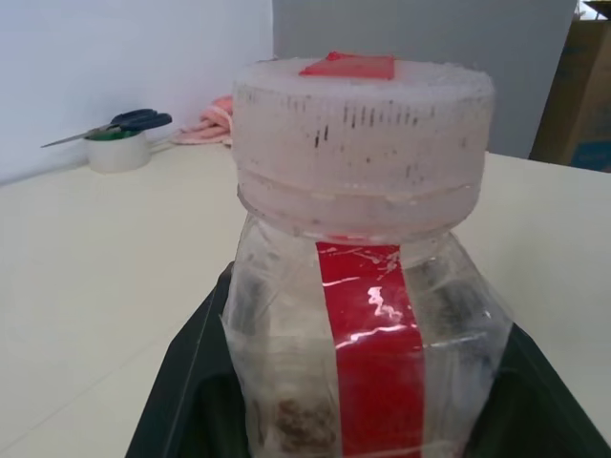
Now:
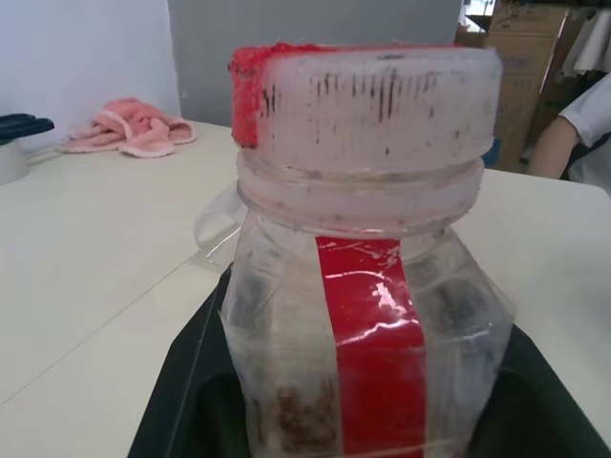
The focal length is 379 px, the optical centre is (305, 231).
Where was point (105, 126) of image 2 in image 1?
[212, 120]
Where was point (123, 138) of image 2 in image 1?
[227, 132]
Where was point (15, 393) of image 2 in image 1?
[149, 342]
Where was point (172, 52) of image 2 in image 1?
[272, 52]
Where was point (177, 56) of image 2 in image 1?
[276, 55]
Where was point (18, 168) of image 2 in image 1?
[142, 156]
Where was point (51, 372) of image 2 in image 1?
[175, 329]
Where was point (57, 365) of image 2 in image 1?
[180, 324]
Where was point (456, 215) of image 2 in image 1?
on the gripper
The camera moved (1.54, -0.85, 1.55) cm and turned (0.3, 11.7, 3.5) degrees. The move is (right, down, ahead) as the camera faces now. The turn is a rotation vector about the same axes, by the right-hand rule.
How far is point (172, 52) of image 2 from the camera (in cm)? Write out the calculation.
Same point in image 1: (272, 52)
Lens distortion: small
Corrected for the turn = (272, 52) rotated by (-0.3, -11.7, -3.5) degrees = (180, 52)
Disparity in x = 180 - 172 = 8 px, too small to triangulate
Depth by eye: about 77.7 cm
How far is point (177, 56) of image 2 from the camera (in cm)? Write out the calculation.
Same point in image 1: (276, 55)
Lens distortion: small
Corrected for the turn = (276, 55) rotated by (-0.3, -11.7, -3.5) degrees = (185, 55)
Disparity in x = 185 - 177 = 8 px, too small to triangulate
Depth by eye: about 78.6 cm
